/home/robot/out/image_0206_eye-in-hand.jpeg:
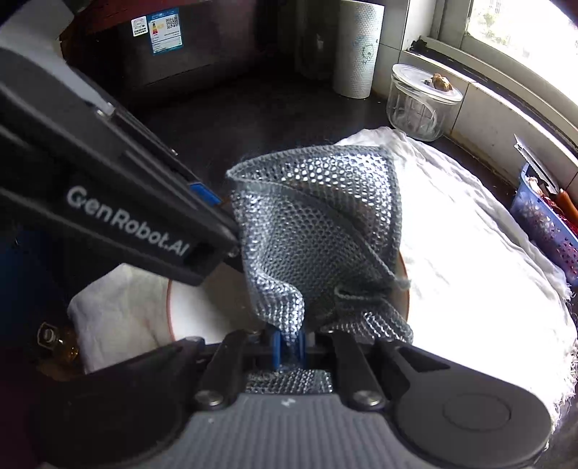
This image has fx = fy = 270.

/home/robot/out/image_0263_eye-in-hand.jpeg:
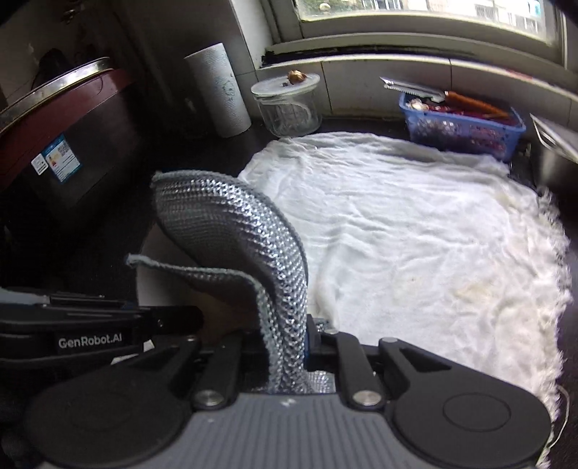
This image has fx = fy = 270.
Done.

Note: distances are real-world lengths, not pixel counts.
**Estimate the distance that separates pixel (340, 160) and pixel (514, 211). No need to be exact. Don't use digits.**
Twenty-one centimetres.

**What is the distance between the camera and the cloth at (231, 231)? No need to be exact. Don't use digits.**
Ten centimetres.

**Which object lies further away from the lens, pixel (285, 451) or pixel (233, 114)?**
Pixel (233, 114).

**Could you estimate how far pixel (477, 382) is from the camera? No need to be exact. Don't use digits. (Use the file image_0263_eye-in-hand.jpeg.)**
Five centimetres.

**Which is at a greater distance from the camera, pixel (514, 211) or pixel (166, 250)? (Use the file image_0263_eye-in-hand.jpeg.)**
Pixel (514, 211).

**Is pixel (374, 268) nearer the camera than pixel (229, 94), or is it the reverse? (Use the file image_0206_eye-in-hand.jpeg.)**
Pixel (374, 268).

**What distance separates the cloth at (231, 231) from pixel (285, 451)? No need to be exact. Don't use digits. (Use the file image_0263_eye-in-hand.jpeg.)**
Eight centimetres.

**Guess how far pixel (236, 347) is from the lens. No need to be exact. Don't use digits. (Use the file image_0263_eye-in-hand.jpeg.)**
Eight centimetres.

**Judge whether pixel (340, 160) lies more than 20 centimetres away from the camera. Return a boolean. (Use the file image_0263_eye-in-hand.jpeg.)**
True

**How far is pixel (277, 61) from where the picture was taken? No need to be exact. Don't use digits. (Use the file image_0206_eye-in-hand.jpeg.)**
Forty-three centimetres.

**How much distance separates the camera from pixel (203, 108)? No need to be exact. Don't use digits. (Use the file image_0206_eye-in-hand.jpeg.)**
Thirty-six centimetres.

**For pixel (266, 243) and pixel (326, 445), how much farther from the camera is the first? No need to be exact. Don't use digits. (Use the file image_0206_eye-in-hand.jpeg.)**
Seven centimetres.

